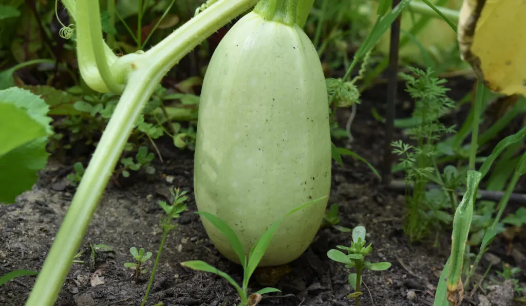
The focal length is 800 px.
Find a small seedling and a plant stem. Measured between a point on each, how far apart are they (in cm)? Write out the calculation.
Small seedling: pixel (139, 261), depth ≈ 66.3 cm
Plant stem: pixel (475, 124), depth ≈ 67.5 cm
Gap in the image plane ≈ 30.5 cm
Depth gap = 67.5 − 66.3 = 1.2 cm
Straight-line distance = √(gap in the image plane² + depth gap²) = √(30.5² + 1.2²) = 30.5 cm
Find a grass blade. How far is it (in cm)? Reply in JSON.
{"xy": [266, 241], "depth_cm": 59.1}
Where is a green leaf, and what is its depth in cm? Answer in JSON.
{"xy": [463, 226], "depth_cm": 57.1}
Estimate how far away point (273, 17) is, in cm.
64.6
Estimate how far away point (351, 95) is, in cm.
71.4
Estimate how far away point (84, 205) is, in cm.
55.6
